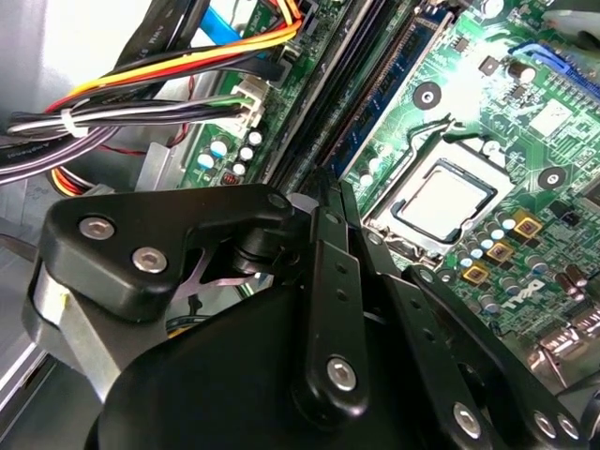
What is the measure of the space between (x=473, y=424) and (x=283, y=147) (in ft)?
0.37

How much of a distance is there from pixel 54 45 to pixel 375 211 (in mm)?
177

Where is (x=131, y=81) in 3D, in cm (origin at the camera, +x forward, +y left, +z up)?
(11.4, 5.2, 4.4)

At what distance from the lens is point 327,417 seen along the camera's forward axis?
6.2 centimetres

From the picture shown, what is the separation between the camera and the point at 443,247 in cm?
19.6

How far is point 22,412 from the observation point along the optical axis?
0.606 ft

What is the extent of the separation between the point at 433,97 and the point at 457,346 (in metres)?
0.10

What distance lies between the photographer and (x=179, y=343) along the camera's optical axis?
0.216 ft

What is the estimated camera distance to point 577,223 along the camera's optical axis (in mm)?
181

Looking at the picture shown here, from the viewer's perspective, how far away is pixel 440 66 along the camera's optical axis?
6.00 inches

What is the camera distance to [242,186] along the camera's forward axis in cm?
11.6

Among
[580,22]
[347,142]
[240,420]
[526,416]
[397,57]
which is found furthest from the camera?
[347,142]

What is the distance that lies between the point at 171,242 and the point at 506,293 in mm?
205

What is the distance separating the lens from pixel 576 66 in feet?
0.43

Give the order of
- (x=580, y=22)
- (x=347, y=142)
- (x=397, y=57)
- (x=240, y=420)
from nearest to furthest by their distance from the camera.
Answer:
(x=240, y=420), (x=580, y=22), (x=397, y=57), (x=347, y=142)

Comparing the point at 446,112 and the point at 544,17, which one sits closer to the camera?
the point at 544,17

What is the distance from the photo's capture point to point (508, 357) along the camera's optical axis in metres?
0.10

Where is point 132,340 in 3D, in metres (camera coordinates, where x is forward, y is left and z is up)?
(0.071, 0.032, -0.023)

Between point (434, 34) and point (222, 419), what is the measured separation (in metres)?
0.14

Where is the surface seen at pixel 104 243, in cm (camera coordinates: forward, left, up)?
(7.4, 3.9, -0.4)

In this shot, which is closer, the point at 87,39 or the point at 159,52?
the point at 159,52

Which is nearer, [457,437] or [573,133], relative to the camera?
[457,437]

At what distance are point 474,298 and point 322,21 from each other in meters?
0.17
